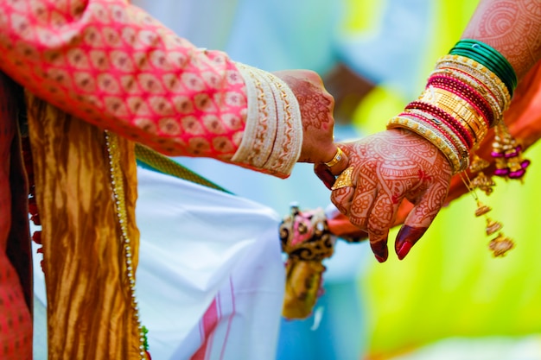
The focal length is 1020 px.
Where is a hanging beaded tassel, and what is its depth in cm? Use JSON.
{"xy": [491, 224], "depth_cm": 94.4}
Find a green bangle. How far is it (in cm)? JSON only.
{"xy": [487, 60], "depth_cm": 90.7}
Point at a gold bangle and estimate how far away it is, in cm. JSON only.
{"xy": [430, 138], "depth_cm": 87.2}
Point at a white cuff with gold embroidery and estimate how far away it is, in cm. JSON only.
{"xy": [270, 124], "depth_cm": 78.0}
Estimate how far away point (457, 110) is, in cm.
88.6
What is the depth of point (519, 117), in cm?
103.4
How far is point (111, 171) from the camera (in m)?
0.81
